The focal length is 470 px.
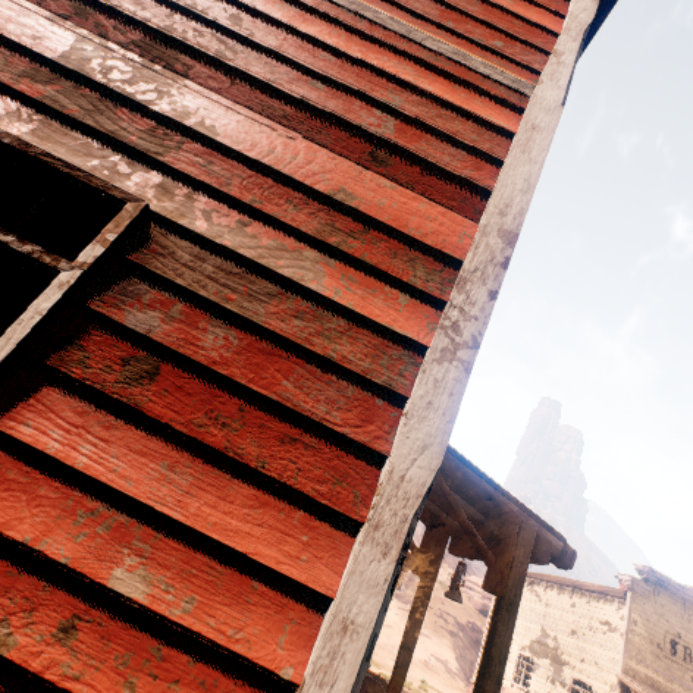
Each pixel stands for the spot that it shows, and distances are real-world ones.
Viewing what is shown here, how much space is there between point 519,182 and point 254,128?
1220 millimetres

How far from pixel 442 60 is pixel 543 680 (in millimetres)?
30116

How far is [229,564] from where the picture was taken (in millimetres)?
1405

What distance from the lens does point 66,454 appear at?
1424mm

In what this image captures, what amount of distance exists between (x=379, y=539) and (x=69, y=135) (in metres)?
1.88

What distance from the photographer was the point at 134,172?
1814mm

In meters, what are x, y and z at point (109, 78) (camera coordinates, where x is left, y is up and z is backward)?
(1.00, 1.14, -1.95)

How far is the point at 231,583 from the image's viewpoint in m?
1.39

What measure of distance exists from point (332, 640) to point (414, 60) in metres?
2.53

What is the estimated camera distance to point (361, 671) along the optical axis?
1357 mm

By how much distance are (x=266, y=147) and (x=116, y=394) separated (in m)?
1.15

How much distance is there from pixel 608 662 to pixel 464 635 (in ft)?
73.3

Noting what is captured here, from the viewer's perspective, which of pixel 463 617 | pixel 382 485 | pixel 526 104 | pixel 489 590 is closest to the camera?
pixel 382 485

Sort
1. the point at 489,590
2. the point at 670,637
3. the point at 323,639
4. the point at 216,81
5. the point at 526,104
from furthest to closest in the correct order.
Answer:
the point at 670,637
the point at 489,590
the point at 526,104
the point at 216,81
the point at 323,639

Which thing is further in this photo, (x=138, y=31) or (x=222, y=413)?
(x=138, y=31)

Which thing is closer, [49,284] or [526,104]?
[49,284]

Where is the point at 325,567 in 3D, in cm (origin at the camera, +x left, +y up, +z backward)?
(6, -64, -143)

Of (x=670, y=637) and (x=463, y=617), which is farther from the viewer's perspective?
(x=463, y=617)

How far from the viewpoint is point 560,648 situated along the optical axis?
24.5m

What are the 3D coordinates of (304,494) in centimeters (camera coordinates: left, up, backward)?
(12, -44, -149)

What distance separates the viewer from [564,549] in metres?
4.52

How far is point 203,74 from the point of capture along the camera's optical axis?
2.07m

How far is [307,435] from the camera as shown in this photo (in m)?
1.57
